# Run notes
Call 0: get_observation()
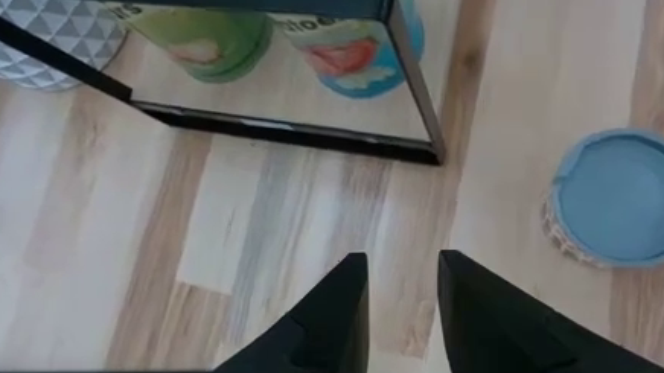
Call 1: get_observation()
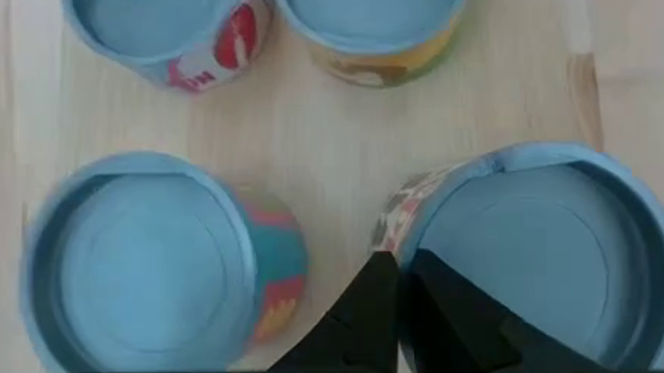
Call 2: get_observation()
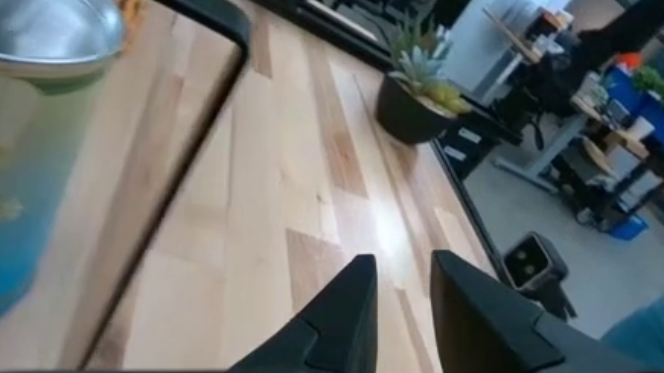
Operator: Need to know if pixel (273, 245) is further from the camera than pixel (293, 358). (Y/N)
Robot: Y
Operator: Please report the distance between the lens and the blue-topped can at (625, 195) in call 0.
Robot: 8.8 inches
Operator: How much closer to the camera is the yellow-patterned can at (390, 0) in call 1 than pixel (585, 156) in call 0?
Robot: 2.8 inches
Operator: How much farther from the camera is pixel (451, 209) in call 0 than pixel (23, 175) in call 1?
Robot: 1.7 inches
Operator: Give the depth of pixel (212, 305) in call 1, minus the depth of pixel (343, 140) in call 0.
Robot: -7.1 inches
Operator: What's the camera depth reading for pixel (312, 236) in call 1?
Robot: 8.5 inches
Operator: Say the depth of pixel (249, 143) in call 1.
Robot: 9.0 inches
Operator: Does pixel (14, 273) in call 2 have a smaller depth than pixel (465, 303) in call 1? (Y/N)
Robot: N
